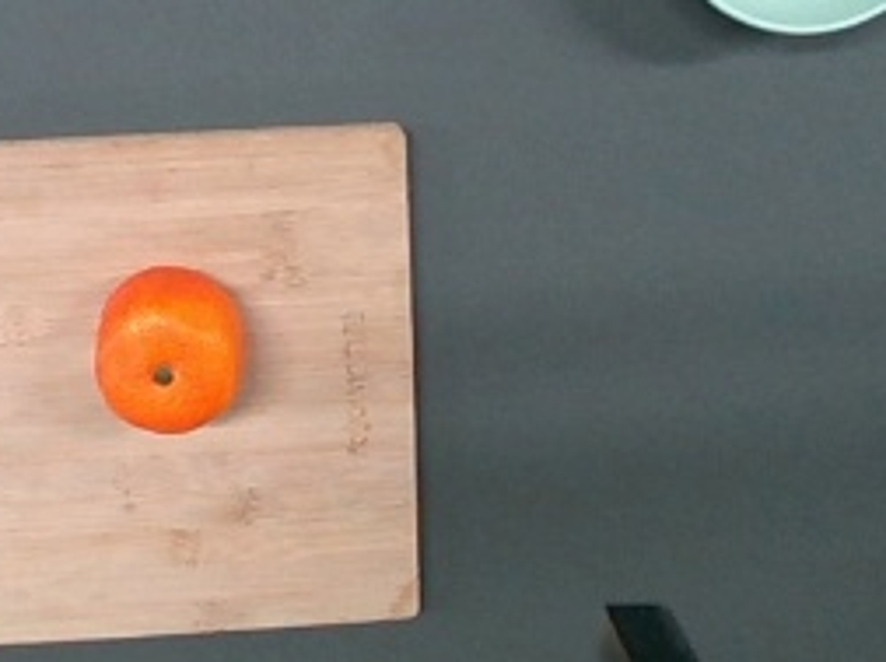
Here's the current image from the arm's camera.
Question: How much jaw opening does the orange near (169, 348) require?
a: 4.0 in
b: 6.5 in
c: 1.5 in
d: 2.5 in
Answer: d: 2.5 in

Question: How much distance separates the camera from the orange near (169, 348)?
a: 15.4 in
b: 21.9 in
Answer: b: 21.9 in

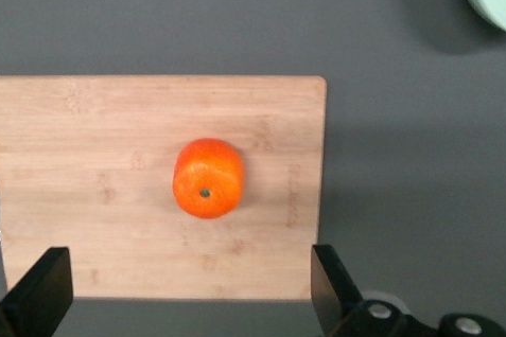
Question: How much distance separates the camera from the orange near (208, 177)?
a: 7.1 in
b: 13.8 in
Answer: b: 13.8 in

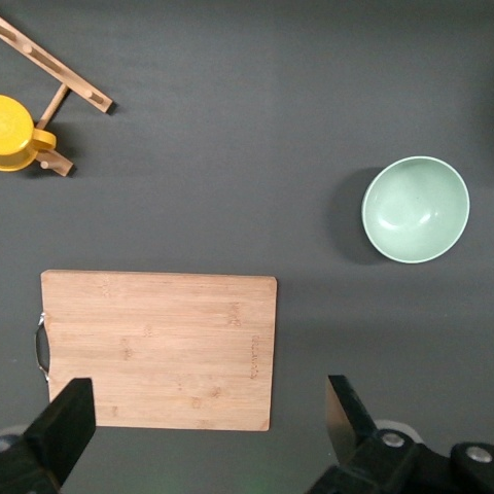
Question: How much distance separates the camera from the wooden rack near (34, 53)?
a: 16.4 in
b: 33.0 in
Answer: a: 16.4 in

